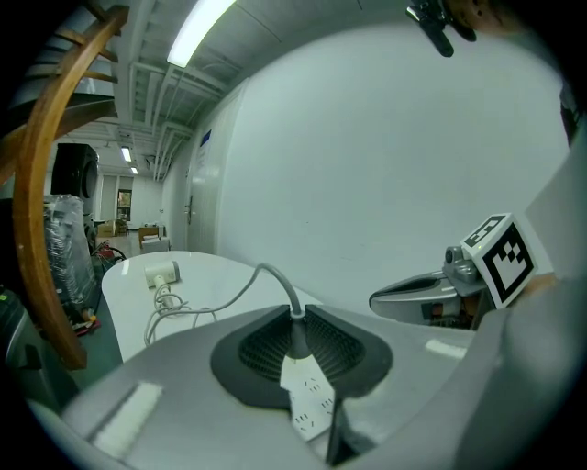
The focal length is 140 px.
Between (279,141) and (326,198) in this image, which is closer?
(326,198)

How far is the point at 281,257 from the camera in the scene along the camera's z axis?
552 millimetres

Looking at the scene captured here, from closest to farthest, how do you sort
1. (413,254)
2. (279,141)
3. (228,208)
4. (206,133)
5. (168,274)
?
(413,254), (168,274), (279,141), (228,208), (206,133)

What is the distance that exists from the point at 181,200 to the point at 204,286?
1.906 meters

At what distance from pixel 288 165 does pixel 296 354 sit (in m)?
0.565

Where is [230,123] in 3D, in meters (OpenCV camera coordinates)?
(-0.477, -0.828, 0.795)

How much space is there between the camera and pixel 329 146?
16.28 inches

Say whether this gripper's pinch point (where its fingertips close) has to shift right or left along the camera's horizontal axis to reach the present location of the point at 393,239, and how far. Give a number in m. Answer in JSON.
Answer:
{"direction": "right", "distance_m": 0.253}

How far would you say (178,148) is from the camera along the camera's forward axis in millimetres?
1943

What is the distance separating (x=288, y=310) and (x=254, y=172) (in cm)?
68.0

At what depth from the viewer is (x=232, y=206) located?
0.752 metres

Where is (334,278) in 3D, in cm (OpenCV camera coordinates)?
(12.3, 13.5, 42.6)

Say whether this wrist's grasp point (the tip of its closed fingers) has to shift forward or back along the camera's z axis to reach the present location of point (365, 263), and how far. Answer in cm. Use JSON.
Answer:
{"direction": "forward", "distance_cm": 26.1}

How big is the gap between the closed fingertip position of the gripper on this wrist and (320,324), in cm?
2.5

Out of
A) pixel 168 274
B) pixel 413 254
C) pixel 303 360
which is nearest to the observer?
pixel 303 360

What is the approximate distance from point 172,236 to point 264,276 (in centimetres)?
272.8

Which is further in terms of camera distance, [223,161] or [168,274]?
[223,161]

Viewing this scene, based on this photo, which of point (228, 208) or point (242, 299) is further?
point (228, 208)

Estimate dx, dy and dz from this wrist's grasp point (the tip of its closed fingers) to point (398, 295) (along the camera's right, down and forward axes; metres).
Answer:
(0.111, 0.015, 0.023)

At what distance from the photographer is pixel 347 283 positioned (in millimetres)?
402

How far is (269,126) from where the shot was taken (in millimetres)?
571

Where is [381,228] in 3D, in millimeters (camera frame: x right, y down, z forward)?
(232, -23, 344)

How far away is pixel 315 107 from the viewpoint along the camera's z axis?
427mm

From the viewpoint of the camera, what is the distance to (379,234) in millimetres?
348

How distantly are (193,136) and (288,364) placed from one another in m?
2.565

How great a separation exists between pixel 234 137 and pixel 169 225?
9.890 ft

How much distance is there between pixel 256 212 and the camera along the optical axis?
62.8 cm
